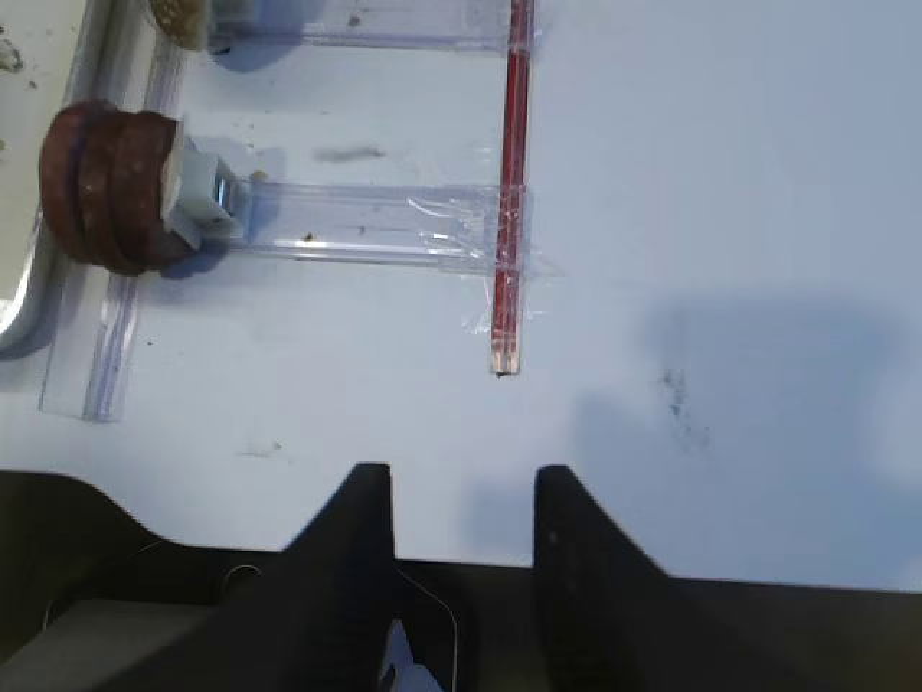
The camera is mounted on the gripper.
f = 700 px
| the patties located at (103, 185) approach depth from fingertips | 159 mm |
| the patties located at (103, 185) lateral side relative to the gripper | Left |
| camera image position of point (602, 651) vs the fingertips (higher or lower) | Lower |
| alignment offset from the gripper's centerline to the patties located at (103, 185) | Left: 130 mm / up: 27 mm |
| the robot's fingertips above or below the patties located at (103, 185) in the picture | Below |
